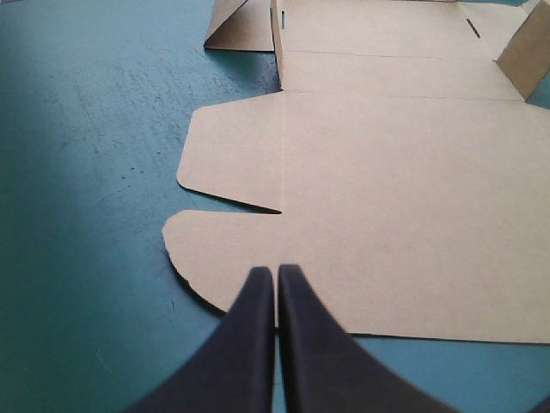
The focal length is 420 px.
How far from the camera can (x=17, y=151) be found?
415 mm

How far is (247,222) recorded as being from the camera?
360 millimetres

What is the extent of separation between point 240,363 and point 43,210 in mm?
348

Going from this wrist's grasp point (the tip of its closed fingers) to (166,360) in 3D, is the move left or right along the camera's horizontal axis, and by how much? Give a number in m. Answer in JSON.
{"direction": "left", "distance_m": 0.071}

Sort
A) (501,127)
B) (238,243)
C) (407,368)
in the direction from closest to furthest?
(407,368)
(238,243)
(501,127)

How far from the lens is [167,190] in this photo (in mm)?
384

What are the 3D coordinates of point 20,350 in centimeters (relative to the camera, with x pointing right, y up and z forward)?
(-16.5, -10.8, 28.1)

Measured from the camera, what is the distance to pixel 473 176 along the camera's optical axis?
0.407 metres

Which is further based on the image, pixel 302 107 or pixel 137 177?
pixel 302 107

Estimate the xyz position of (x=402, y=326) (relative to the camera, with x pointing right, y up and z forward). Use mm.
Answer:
(91, -99, 299)

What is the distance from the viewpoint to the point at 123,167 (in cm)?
40.4

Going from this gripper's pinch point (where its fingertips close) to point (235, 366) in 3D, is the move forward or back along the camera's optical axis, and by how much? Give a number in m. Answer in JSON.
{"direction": "back", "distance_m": 0.049}

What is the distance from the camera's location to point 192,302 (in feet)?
1.009

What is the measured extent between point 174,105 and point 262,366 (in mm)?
435

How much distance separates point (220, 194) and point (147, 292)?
4.27 inches

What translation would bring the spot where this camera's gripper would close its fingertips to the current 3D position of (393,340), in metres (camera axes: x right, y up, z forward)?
(0.081, -0.075, 0.172)

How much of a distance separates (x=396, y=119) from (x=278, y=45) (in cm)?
17.0

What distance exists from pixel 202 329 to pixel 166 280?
0.050 meters

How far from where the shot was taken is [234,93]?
49.4 centimetres

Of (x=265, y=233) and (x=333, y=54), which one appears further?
(x=333, y=54)

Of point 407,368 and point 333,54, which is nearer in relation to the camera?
point 407,368

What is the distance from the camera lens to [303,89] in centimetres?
50.3

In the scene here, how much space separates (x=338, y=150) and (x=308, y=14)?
1.021ft

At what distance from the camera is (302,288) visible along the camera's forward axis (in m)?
0.101

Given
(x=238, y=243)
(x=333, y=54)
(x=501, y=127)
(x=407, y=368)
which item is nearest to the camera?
(x=407, y=368)

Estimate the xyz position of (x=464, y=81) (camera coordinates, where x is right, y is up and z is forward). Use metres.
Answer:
(0.235, 0.127, 0.523)

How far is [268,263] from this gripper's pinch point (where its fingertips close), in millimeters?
214
